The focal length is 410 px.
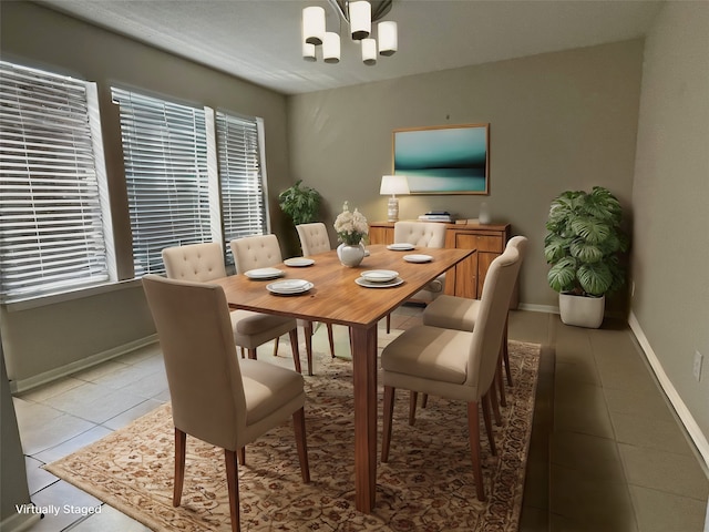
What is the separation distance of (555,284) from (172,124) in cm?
382

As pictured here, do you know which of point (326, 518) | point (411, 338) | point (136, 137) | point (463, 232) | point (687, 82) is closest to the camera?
point (326, 518)

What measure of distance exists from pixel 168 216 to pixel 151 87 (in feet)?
3.72

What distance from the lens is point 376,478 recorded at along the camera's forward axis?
1.74 metres

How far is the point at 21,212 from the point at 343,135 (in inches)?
134

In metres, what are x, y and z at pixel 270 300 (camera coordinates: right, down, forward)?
(-0.37, 0.15, 1.80)

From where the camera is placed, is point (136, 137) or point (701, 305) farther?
point (136, 137)

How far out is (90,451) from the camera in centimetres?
206

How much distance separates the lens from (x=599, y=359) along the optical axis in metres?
3.10

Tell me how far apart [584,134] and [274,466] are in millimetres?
3974

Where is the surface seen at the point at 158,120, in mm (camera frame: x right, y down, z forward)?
(-1764, -1314, 3721)

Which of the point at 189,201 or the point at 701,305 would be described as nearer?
the point at 701,305

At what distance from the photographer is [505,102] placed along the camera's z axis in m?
4.24

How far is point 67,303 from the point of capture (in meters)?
3.04

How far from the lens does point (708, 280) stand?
1.95 metres

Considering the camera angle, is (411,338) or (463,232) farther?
(463,232)

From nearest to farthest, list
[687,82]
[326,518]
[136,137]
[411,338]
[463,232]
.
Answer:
[326,518], [411,338], [687,82], [136,137], [463,232]

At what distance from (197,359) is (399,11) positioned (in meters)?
2.82

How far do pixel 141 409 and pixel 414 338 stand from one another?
68.4 inches

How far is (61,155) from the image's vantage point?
298 centimetres

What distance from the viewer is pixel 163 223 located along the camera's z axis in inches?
150

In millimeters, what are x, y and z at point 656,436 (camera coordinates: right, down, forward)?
(1557, 877, 2127)

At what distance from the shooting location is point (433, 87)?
454cm
